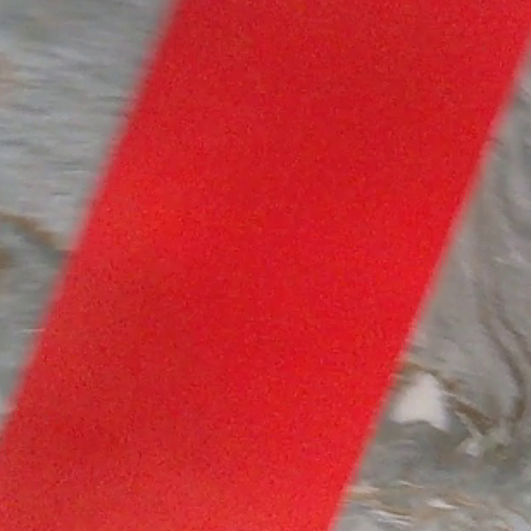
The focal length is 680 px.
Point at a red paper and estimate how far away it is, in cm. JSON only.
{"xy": [283, 192], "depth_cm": 18.9}
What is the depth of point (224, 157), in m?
0.181
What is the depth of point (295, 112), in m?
0.187
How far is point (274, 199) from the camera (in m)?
0.188
